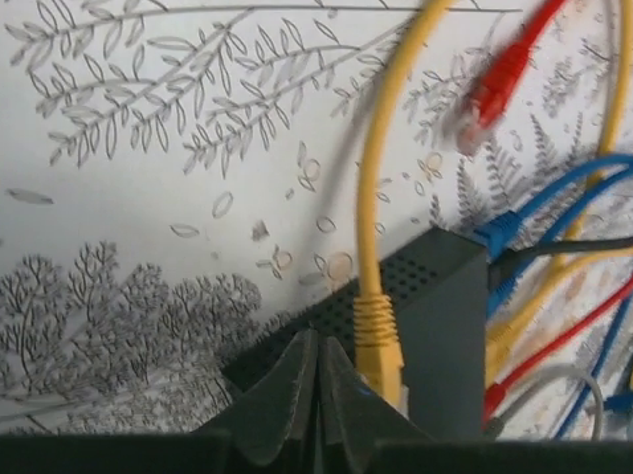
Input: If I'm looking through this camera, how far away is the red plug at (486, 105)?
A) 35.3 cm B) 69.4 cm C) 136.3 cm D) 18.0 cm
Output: D)
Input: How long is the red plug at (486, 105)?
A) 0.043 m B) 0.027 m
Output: A)
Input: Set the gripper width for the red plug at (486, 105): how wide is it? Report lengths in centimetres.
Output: 1.3 cm.
